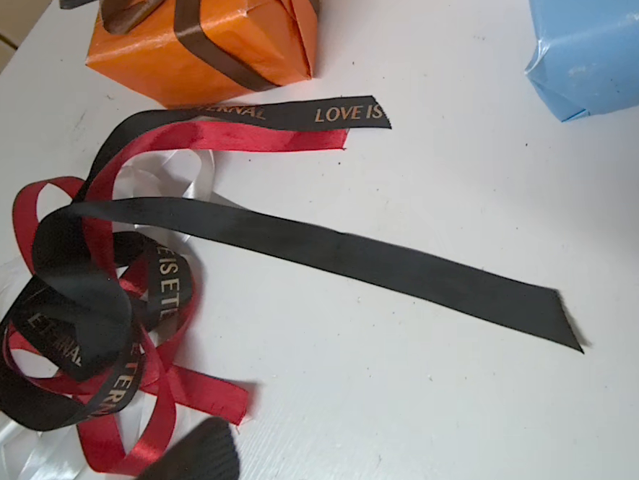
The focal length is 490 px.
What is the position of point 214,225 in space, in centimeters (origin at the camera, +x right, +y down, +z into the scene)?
(-7.0, -1.3, 39.4)

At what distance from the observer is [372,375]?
30.4 centimetres

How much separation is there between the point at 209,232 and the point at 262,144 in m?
0.070

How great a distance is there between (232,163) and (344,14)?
139mm

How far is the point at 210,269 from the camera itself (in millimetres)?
388

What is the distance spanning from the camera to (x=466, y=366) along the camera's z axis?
274mm

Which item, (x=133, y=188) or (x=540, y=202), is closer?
(x=540, y=202)

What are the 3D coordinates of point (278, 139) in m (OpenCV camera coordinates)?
(-0.028, -0.072, 0.386)

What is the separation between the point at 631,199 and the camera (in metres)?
0.239

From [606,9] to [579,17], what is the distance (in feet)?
0.042

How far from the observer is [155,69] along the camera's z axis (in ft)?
1.264

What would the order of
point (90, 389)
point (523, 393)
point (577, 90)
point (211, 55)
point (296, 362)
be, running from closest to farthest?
point (577, 90) → point (523, 393) → point (296, 362) → point (211, 55) → point (90, 389)

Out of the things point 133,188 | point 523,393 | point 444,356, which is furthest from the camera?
point 133,188

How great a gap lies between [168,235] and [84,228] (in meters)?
0.055

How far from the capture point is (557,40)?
0.204 metres

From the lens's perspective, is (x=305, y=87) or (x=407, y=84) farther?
(x=305, y=87)

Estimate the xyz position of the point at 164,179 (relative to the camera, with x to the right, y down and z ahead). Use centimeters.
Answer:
(-11.5, -4.8, 43.5)

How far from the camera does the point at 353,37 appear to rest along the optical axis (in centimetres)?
37.2

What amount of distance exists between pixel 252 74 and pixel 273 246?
4.79 inches

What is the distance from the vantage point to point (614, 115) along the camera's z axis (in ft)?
0.827

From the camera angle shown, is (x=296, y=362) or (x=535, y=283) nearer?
(x=535, y=283)

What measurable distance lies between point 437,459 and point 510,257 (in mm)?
110

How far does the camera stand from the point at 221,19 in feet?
1.076
